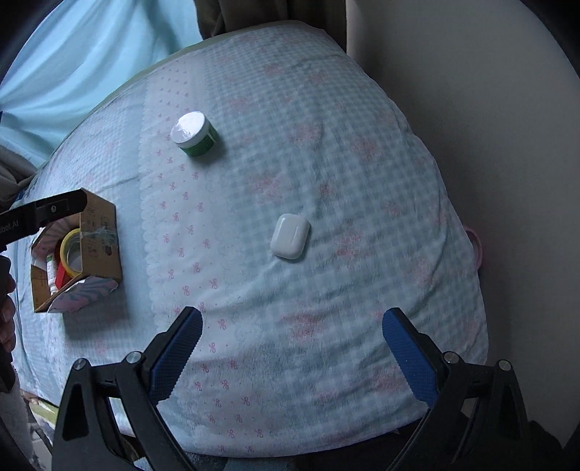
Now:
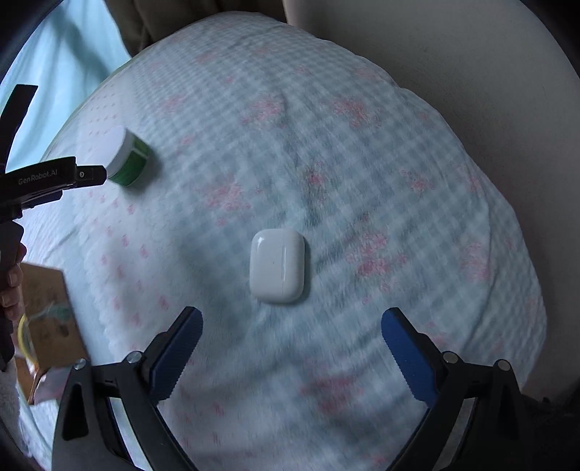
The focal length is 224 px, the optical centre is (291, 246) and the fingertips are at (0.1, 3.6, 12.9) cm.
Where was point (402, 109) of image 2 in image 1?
[403, 154]
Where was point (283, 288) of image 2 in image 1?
[290, 251]
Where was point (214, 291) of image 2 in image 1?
[246, 243]
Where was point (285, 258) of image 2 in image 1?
[296, 233]
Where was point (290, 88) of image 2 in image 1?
[328, 121]
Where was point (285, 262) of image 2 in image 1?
[295, 235]
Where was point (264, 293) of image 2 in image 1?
[277, 251]
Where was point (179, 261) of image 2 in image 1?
[226, 219]
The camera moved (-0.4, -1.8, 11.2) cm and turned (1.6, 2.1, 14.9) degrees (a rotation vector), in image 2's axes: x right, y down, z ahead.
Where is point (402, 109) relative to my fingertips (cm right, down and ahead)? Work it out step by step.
Same point in image 1: (403, 154)
Lens distortion: too large to triangulate
Depth ≈ 19.6 cm
Right of the camera ≈ 12.8 cm
Down from the camera ≈ -15.8 cm
Offset = (right, down, depth) - fingertips = (12.8, -15.8, 19.6) - (0.1, 3.6, 12.9) = (12.7, -19.4, 6.7) cm
Between the fingers? no
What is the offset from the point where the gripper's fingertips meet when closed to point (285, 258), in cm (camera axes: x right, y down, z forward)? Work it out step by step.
Same point in image 1: (296, 233)
Lens distortion: small
With the camera's turn undone = (296, 233) rotated by (-1.6, -2.1, -14.9) degrees = (285, 239)
Parallax in y = 239 - 258 = -19 px
Pixels from centre = 239 - 246 = -7 px
Depth = (focal length · move down - pixels from centre · move ahead) / parallax = (224 · (-1.8) - (-7) · 11.2) / (-19) = (-403.2 - (-78.4)) / (-19) = -324.8 / (-19) = 17.1 cm
Right of the camera = (x - centre x) · depth / focal length = (285 - 291) · 17.1 / 224 = -0.5 cm
Down from the camera = (y - centre y) · depth / focal length = (258 - 246) · 17.1 / 224 = 0.9 cm
Offset = (right, down, depth) - fingertips = (-0.5, 0.9, 17.1) - (0.1, 3.6, 12.9) = (-0.6, -2.7, 4.2) cm
Between the fingers? no
